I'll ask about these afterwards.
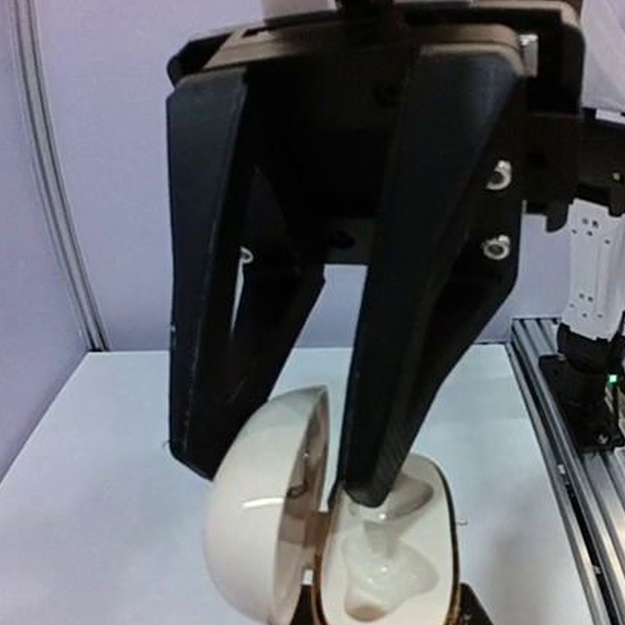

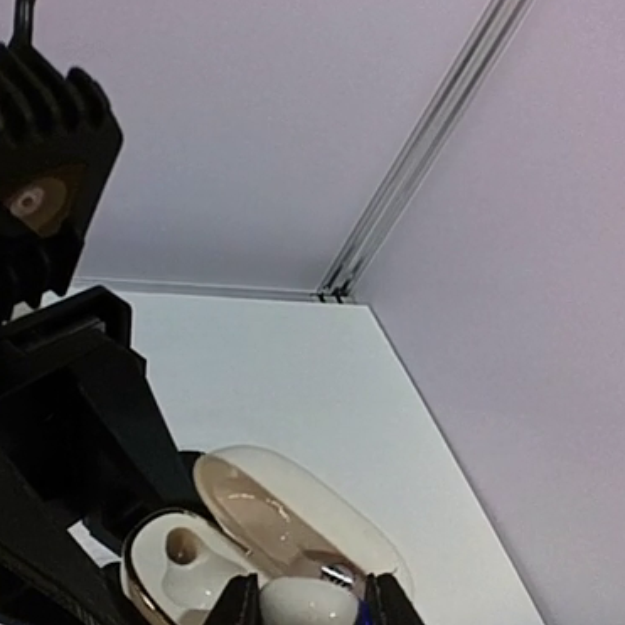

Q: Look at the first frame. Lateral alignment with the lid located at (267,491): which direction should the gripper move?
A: left
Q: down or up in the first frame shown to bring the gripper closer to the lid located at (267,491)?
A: up
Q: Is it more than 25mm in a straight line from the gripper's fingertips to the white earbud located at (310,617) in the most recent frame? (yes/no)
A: no
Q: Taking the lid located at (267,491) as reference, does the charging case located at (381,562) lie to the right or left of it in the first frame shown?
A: right
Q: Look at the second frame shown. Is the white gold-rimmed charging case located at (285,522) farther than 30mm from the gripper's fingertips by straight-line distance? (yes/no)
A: no
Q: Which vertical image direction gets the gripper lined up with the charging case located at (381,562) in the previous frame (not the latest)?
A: up
